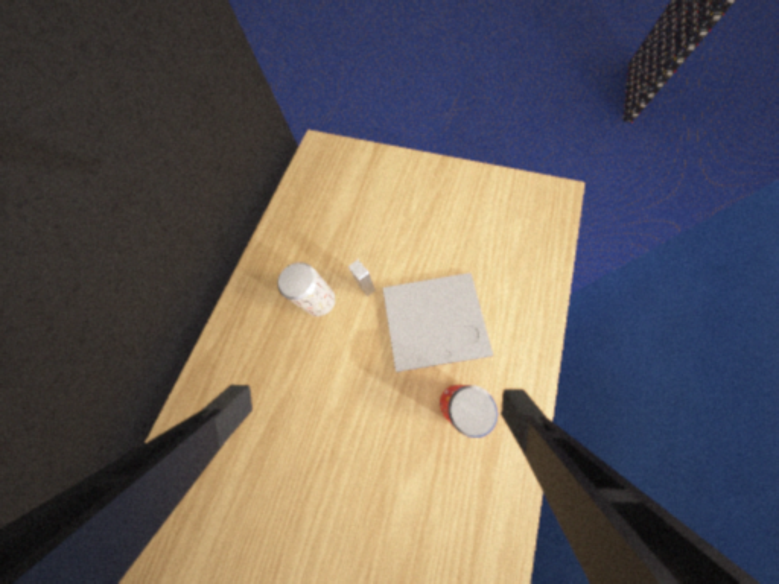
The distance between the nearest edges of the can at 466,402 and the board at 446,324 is 1.5 inches.
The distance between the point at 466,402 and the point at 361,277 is 9.7 inches.
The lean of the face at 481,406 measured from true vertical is 90 degrees.
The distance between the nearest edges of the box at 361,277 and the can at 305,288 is 2.0 inches.
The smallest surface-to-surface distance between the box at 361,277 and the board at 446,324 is 0.6 inches.
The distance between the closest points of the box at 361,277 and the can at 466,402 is 8.9 inches.
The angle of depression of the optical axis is 71 degrees.
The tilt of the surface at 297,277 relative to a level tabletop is 0 degrees.
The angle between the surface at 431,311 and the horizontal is 0 degrees.
